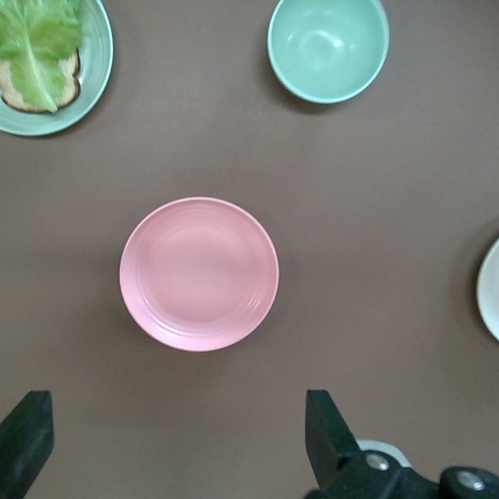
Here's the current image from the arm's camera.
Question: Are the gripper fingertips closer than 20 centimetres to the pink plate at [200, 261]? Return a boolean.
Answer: False

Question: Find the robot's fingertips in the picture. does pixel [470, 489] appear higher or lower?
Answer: Lower

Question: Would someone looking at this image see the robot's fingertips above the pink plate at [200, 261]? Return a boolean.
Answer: False

